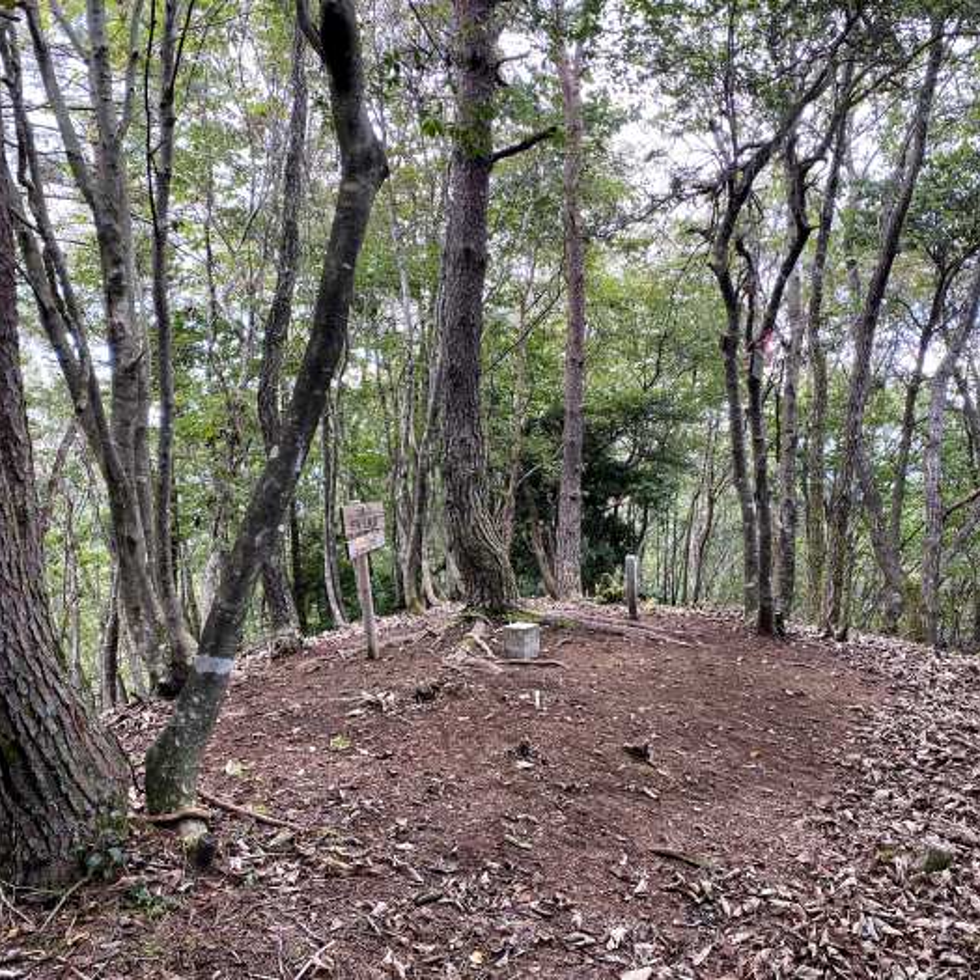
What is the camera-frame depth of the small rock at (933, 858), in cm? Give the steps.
Edge pixels: (914, 859), (953, 859)
Physical size parallel to the image plane: about 20.0 cm
Size in the image = 953 - 914 = 39 px
Focal length: about 650 px
Distance from the camera = focal length * physical size / size in the image = 650 * 20.0 / 39 = 333.3 cm
